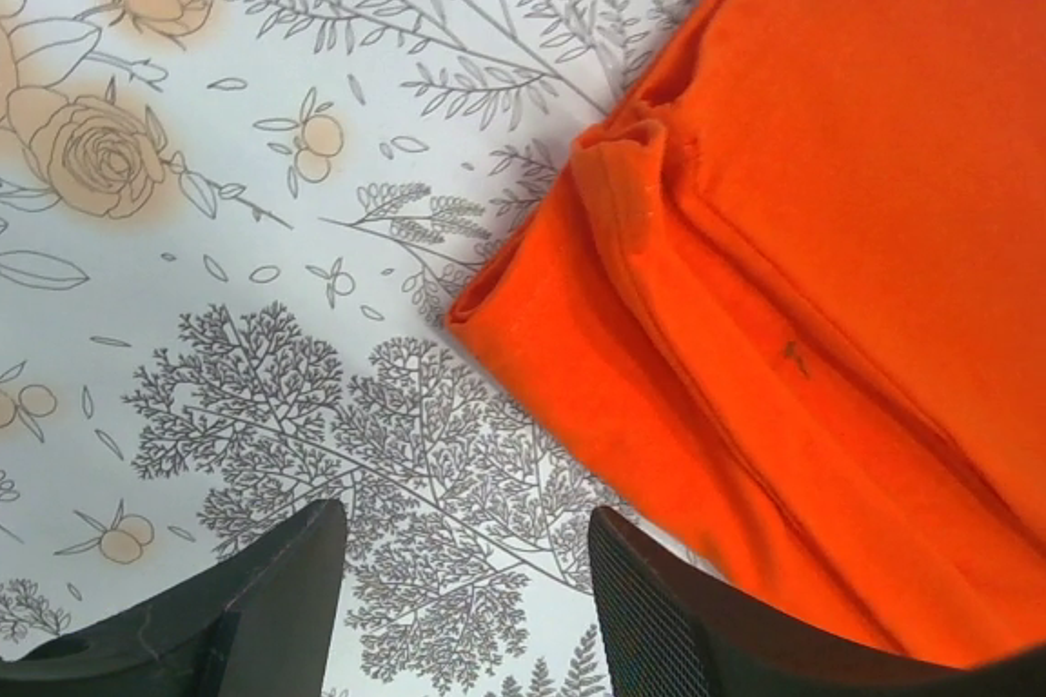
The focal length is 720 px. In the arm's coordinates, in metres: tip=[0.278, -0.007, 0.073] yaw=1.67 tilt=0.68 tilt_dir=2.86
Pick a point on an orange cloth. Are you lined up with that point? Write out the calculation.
Orange cloth: at (778, 296)
Spot straight below the gripper: (404, 446)
Offset right in the picture ≈ 0.112 m
Offset up in the picture ≈ 0.041 m
Picture right, in the arm's axes = (cos(yaw), sin(yaw)) = (cos(1.67), sin(1.67)) = (-0.099, 0.995)
Picture up, in the arm's axes = (-sin(yaw), cos(yaw)) = (-0.995, -0.099)
Move = offset right × picture right + offset up × picture up = 0.112 × (-0.099, 0.995) + 0.041 × (-0.995, -0.099) = (-0.052, 0.107) m
Target = tip + move = (0.278, -0.007) + (-0.052, 0.107) = (0.226, 0.100) m
Length of the move = √((-0.052)² + 0.107²) = 0.119 m
Lined up (within 0.02 m)? 0.119 ≥ 0.02, so no
